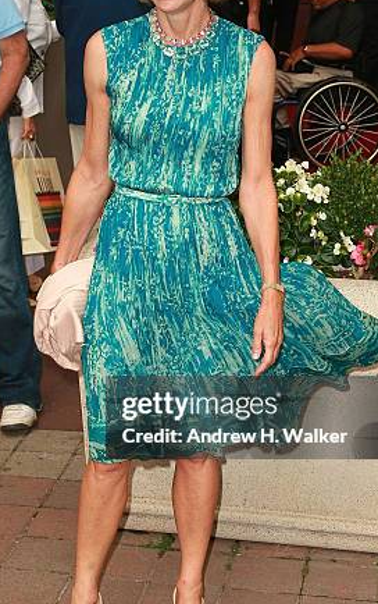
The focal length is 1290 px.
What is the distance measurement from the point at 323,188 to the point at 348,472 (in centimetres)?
104

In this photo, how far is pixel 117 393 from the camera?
3457 millimetres

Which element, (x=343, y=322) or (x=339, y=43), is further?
(x=339, y=43)

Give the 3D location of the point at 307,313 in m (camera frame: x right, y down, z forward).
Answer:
(0.33, 0.03, 3.61)

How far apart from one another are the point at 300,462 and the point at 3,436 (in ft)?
5.19

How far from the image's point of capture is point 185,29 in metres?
3.48

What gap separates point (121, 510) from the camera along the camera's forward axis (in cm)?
358

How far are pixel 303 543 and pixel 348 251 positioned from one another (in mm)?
994

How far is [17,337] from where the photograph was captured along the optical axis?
5.38 meters

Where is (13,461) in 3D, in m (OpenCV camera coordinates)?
(-0.68, 0.62, 5.04)

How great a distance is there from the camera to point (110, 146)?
141 inches

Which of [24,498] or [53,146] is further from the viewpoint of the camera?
[53,146]

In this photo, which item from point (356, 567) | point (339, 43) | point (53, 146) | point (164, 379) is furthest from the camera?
point (339, 43)

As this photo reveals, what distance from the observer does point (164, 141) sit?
3461mm

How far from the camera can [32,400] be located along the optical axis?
542 cm

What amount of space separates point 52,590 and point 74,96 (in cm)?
303

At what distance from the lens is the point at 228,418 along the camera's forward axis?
11.5 feet

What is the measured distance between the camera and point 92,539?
11.7ft

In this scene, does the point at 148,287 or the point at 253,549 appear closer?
the point at 148,287

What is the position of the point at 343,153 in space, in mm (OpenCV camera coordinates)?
(1139, -1088, 9496)

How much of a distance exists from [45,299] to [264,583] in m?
1.22

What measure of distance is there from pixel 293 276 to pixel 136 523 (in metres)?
1.18

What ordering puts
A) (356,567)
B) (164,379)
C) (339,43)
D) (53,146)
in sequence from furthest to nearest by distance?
(339,43) > (53,146) > (356,567) > (164,379)
